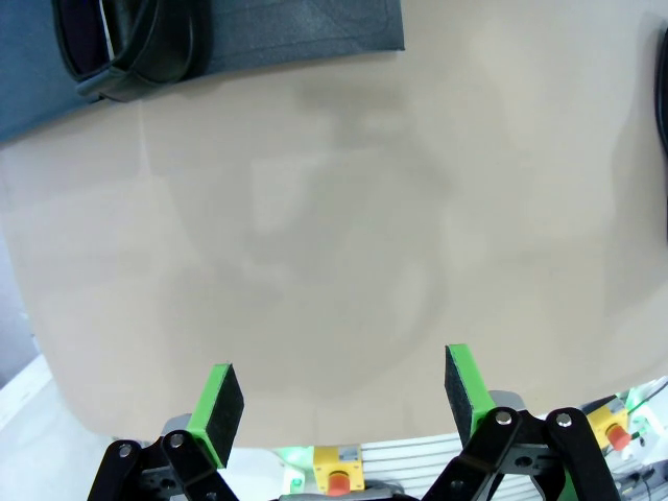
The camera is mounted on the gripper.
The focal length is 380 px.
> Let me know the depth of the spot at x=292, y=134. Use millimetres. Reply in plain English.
The spot at x=292, y=134 sits about 293 mm away.
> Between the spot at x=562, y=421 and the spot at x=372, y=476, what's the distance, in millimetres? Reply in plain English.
The distance is about 612 mm.
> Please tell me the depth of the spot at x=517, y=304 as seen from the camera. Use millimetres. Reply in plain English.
The spot at x=517, y=304 sits about 336 mm away.
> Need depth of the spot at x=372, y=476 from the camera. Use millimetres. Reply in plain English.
Maybe 590 mm.
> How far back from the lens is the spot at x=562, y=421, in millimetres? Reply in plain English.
83 mm, roughly.
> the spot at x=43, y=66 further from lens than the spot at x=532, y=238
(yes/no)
no
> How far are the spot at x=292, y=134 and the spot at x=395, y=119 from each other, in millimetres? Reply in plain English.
They're about 83 mm apart.
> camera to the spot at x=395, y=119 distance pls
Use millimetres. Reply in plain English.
Maybe 288 mm.
